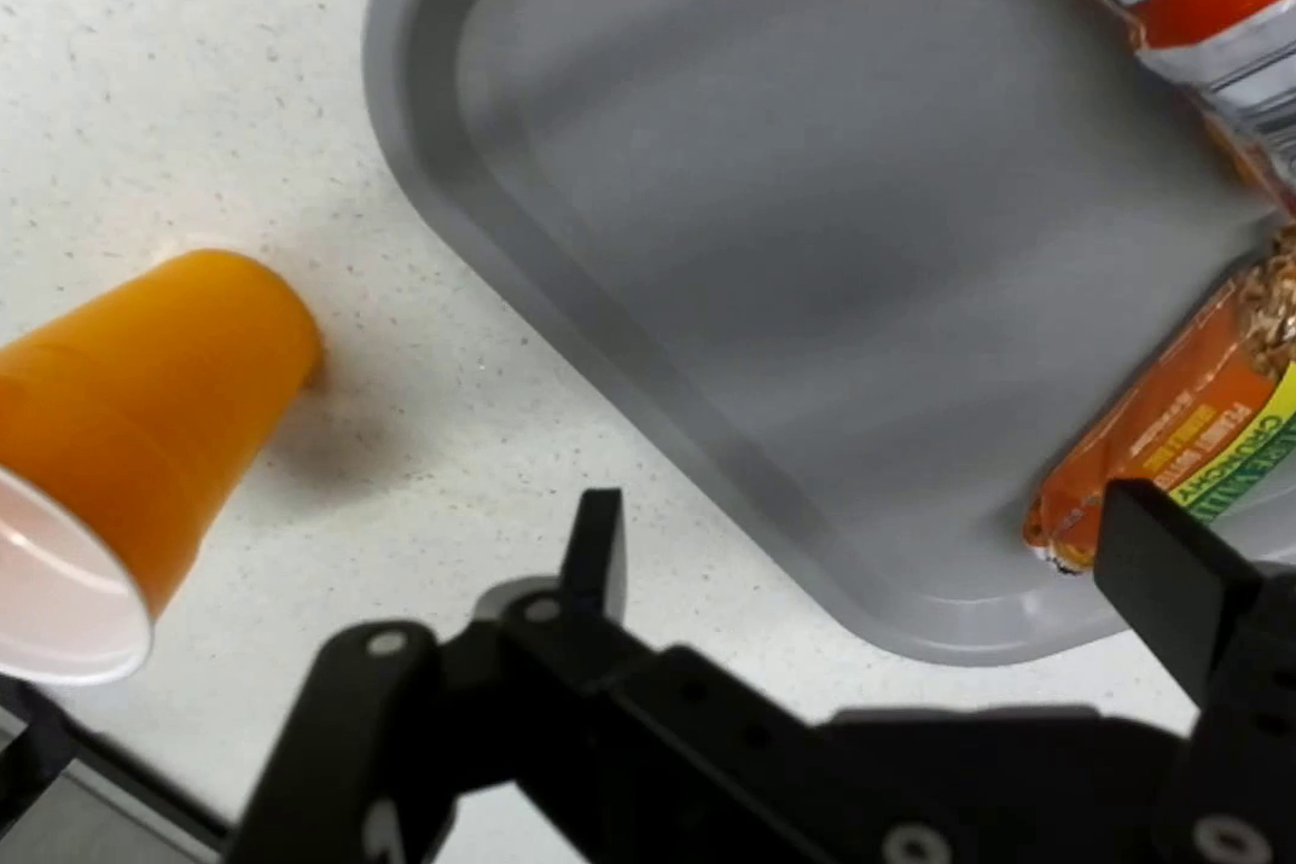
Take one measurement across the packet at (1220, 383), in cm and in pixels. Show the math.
Actual size ≈ 4.3 cm
Edge pixels: (1176, 334), (1284, 456)
Size in pixels = sqrt((1284 - 1176)^2 + (456 - 334)^2) = 163 px
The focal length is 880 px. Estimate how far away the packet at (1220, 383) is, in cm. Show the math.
Distance from the camera = focal length * actual size / size in pixels = 880 * 4.3 / 163 = 23.2 cm
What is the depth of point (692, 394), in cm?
29.1
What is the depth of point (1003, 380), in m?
0.272
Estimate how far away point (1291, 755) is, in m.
0.078
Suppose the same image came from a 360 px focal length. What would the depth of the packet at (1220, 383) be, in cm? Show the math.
Distance from the camera = focal length * actual size / size in pixels = 360 * 4.3 / 163 = 9.5 cm
